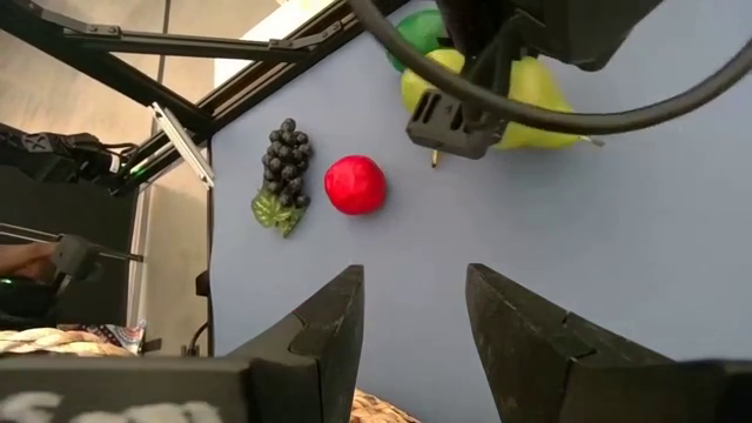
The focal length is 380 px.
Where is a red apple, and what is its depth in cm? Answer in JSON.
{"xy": [354, 178], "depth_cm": 39.9}
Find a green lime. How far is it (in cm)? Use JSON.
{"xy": [421, 29], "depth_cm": 41.1}
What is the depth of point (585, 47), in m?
0.147
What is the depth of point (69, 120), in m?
3.207
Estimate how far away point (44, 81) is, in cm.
380.3
